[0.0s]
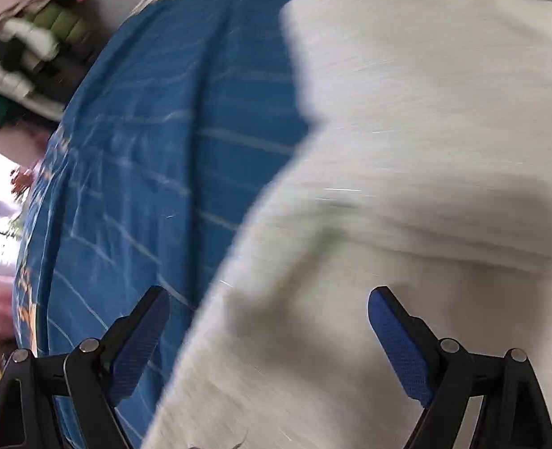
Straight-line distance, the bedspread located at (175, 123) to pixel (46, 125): 134.2 cm.
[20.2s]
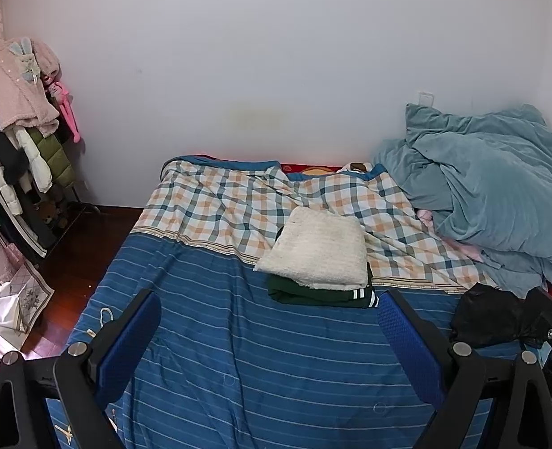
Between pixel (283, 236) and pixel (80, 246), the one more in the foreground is pixel (283, 236).
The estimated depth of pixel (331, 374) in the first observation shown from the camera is 12.2 cm.
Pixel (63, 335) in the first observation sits 24.6 cm from the camera.
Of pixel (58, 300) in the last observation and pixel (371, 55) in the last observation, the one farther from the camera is pixel (58, 300) in the last observation.
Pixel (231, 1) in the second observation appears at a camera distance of 82.4 cm.
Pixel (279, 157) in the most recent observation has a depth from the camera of 131.5 cm.
